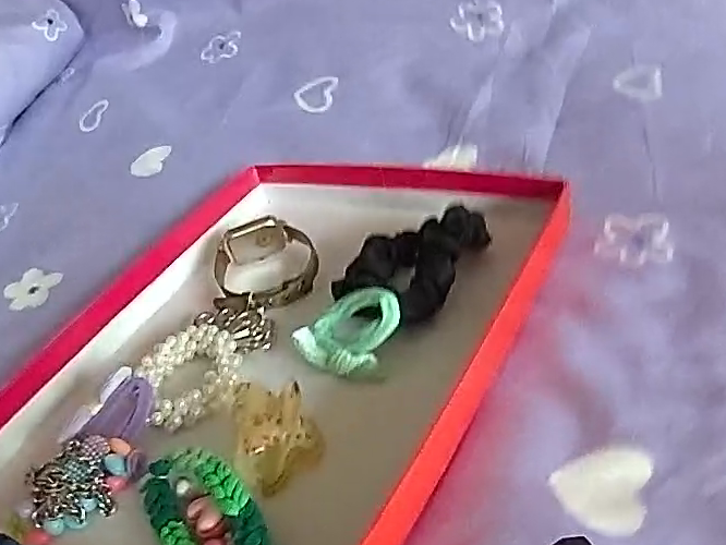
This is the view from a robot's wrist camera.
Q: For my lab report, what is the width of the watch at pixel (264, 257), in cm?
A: I'd say 6.0 centimetres.
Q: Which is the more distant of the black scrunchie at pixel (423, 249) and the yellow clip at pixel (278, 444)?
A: The black scrunchie is deeper.
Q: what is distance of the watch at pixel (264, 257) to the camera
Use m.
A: Depth: 0.393 metres.
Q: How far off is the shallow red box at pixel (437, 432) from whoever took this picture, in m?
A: Close to 0.221 metres.
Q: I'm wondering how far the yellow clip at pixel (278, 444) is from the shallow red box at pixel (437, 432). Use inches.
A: They're about 2.4 inches apart.
